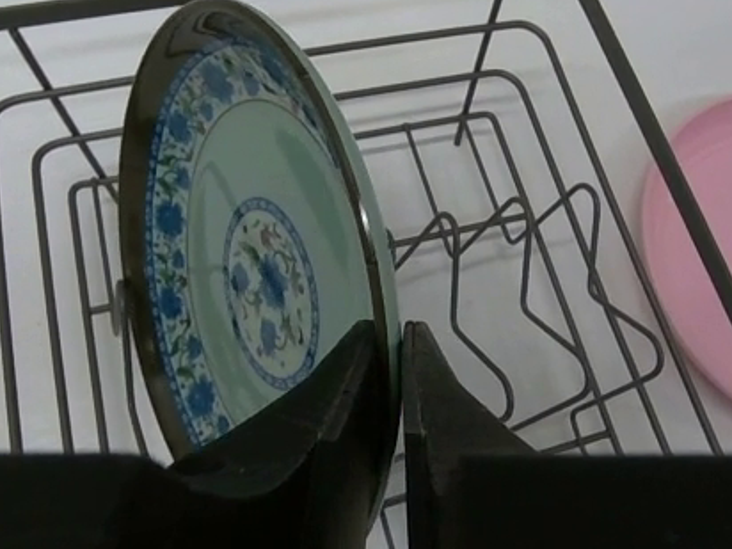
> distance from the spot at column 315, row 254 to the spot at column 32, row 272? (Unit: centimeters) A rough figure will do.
about 21 cm
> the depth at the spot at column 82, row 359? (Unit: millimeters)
about 320 mm
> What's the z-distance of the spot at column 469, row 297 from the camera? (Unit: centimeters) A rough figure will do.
about 34 cm
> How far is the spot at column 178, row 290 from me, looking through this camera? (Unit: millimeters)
about 223 mm
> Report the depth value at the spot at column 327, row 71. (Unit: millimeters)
about 385 mm
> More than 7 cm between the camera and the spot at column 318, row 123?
yes
